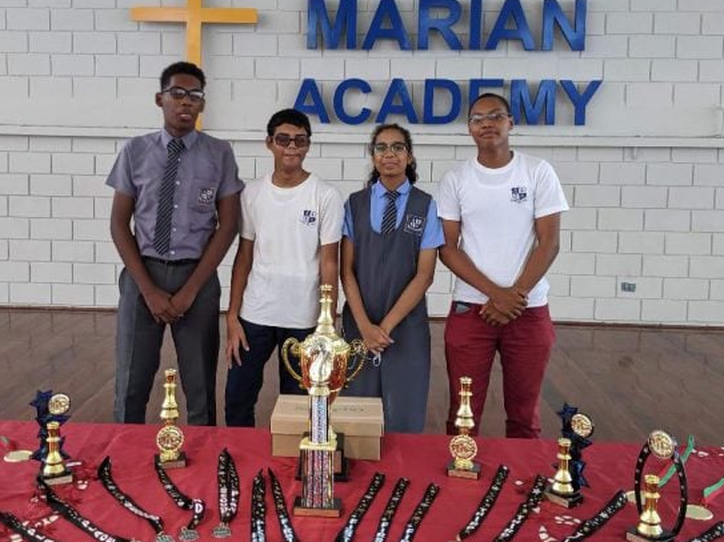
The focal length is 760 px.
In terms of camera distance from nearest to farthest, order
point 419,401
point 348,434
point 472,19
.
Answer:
point 348,434 < point 419,401 < point 472,19

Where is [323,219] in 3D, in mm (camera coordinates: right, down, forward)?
(-125, -168, 2453)

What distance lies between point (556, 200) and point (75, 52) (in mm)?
4542

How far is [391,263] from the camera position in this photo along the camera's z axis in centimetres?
240

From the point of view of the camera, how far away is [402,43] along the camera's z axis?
566 centimetres

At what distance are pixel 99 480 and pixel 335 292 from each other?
114 centimetres

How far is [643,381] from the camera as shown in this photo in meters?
4.37

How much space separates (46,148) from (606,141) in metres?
4.29

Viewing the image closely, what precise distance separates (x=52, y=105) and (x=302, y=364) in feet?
17.0

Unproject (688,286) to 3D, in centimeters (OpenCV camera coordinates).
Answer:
(250, 12, 598)

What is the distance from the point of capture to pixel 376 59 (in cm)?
573

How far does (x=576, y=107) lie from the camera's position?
5.72 metres

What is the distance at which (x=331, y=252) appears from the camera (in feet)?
8.04

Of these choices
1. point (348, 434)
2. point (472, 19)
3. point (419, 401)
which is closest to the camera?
point (348, 434)

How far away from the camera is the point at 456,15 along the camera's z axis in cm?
564

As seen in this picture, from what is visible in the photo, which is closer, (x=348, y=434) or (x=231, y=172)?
(x=348, y=434)

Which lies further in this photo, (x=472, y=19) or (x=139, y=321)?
(x=472, y=19)

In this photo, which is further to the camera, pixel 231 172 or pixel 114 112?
pixel 114 112

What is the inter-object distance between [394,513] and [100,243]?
511 cm

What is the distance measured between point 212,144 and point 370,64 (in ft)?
10.9

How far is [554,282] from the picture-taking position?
235 inches

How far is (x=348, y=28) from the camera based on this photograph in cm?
566

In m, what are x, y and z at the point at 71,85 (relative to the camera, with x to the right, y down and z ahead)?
(-2.24, -1.43, 5.77)
